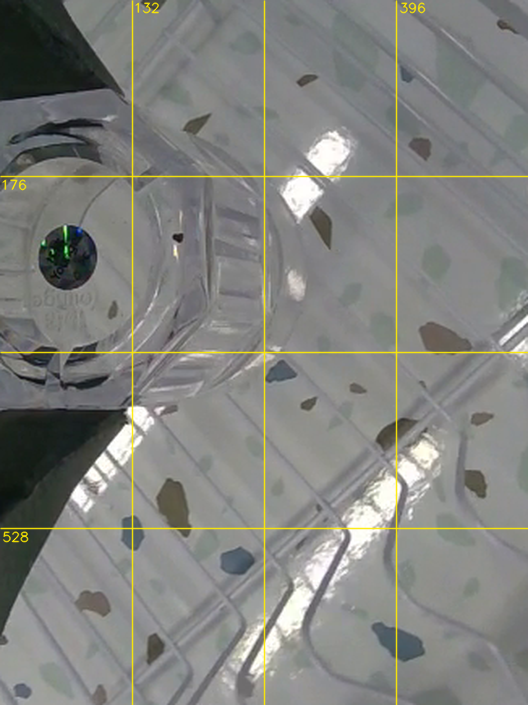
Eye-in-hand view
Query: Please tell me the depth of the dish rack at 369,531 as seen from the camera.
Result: ~27.4 cm.
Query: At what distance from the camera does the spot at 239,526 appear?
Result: ~28.6 cm.
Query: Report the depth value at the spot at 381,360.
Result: ~26.9 cm.
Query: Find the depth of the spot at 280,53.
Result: ~27.2 cm.
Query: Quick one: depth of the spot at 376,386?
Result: ~27.0 cm.
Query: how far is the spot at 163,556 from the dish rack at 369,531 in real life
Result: ~9.4 cm.
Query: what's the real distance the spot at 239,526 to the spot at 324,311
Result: ~10.2 cm.
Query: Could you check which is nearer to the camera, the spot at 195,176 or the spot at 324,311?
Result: The spot at 195,176.
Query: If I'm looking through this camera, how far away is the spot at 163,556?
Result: ~29.5 cm.
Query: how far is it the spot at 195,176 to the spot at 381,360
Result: ~16.5 cm.
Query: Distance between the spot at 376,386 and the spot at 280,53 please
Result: ~15.2 cm.
